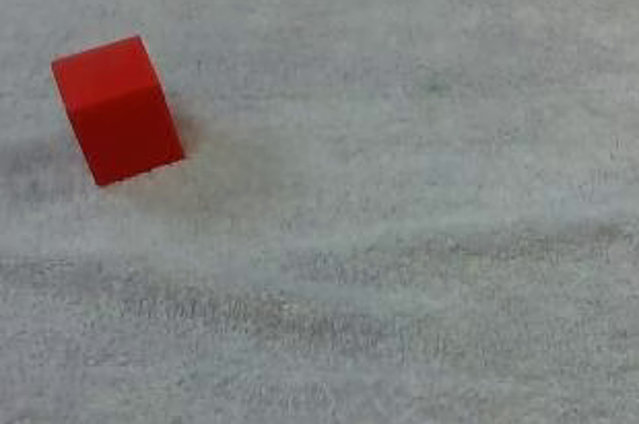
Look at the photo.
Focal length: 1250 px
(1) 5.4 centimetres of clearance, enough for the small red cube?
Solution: Yes.
